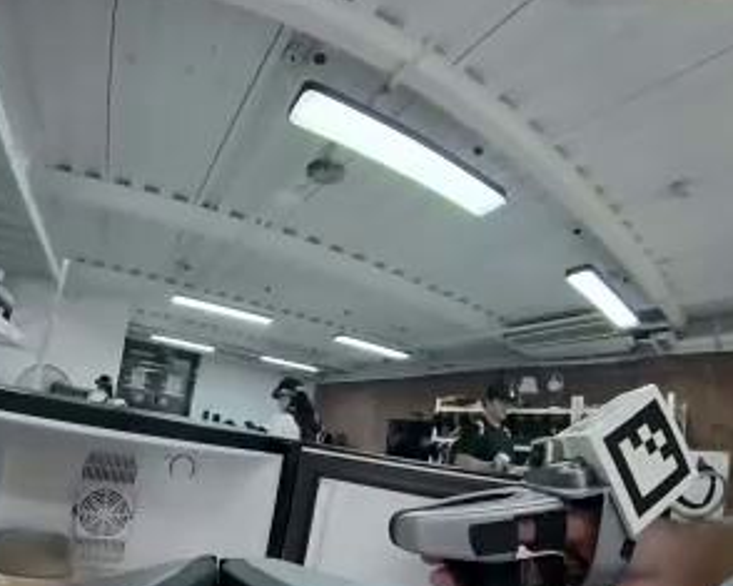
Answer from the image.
[request] Could you check if the spot at pixel (245, 243) is closer to the camera than 7 m? Yes or no?
[reply] Yes.
[request] how far behind the tan container at (23, 559), depth-wise, is the spot at pixel (273, 250)? (in metres)
[reply] 3.05
[request] What's the depth to the spot at pixel (135, 155)? (in metres)
[reply] 2.27
[request] The spot at pixel (11, 300) or the spot at pixel (223, 270), which one's closer?
[reply] spot at pixel (11, 300)
[request] From where this photo was taken, how far away is the spot at pixel (273, 455)? (in metres)
[reply] 0.44
[request] Distance from the spot at pixel (245, 243) to the tan container at (23, 559)? (in metres)
[reply] 3.07
[request] Could you estimate how far the spot at pixel (160, 335) is from the camera? (in metres)
[reply] 4.13
